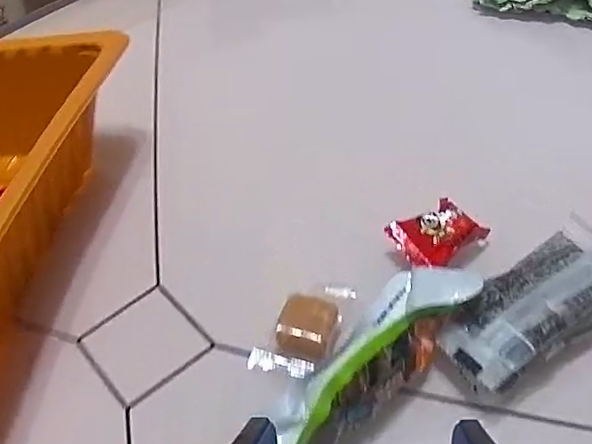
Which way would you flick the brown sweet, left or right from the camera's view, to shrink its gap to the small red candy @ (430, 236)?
Right.
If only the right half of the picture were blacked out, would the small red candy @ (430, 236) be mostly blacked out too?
Yes.
